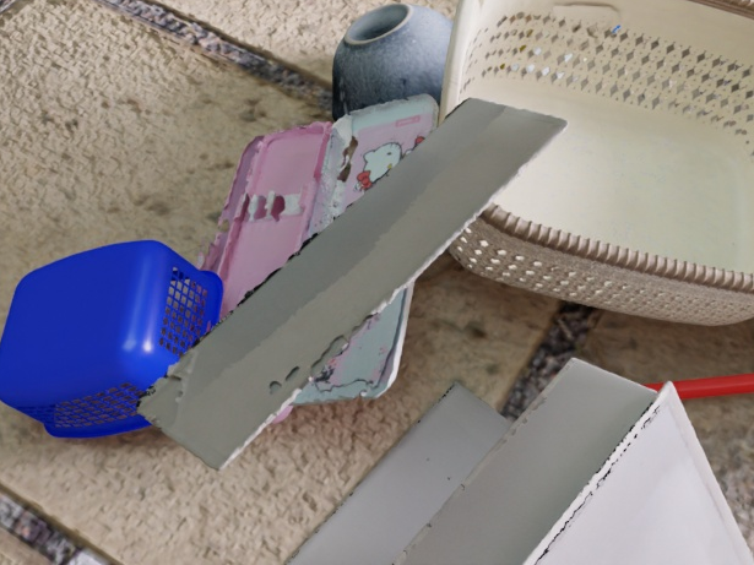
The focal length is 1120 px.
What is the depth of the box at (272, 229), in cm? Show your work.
Edge pixels: (346, 115), (304, 405)
Physical span ≈ 17.0 cm
Span in pixels = √((346 − 304)² + (405 − 115)²) = 293 px
Distance from the camera = focal length × physical span ÷ span in pixels = 1120 × 17.0 ÷ 293 = 65.0 cm
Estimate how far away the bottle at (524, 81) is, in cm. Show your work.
Edge pixels: (525, 11), (525, 222)
Physical span ≈ 13.7 cm
Span in pixels = 222 − 11 = 211 px
Distance from the camera = focal length × physical span ÷ span in pixels = 1120 × 13.7 ÷ 211 = 72.7 cm
